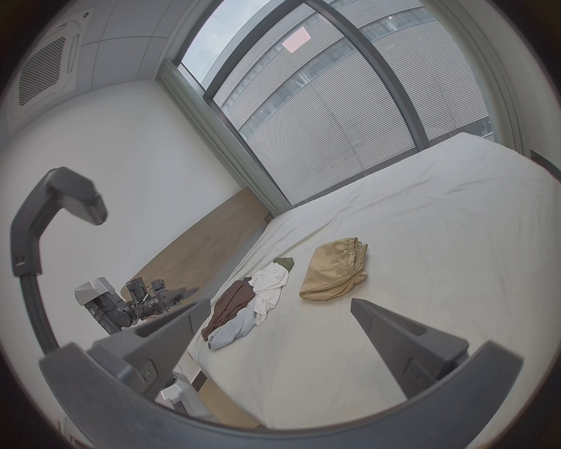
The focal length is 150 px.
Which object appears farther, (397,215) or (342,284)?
(397,215)

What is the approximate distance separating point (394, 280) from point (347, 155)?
1144 mm

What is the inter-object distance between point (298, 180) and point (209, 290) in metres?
1.268

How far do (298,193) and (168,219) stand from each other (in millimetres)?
1236

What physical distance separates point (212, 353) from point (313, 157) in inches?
61.28

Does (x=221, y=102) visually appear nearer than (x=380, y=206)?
No

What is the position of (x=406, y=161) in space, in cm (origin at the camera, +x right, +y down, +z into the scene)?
(86.4, -43.3, 80.3)

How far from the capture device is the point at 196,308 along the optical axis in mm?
73

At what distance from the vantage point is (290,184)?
5.130 feet

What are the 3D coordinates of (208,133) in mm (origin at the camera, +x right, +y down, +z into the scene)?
(-749, -962, 1350)

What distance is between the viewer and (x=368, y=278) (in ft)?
1.365

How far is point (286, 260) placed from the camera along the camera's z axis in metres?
0.761

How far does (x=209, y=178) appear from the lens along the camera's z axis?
141.3 centimetres

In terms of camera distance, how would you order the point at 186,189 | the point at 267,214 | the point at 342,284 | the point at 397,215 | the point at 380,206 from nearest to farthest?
the point at 342,284 < the point at 397,215 < the point at 380,206 < the point at 186,189 < the point at 267,214

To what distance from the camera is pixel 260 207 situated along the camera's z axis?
164.8 cm

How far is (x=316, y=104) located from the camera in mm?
1033

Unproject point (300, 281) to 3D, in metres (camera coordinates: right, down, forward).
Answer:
(0.085, 0.237, 0.616)

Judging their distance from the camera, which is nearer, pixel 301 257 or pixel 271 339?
pixel 271 339

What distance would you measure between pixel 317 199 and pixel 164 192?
132.1 cm

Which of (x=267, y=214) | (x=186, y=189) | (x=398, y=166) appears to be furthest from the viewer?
(x=267, y=214)

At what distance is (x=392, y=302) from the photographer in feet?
1.007

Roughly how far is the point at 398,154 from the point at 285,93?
108.7cm

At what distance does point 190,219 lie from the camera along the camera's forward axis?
1.156 m
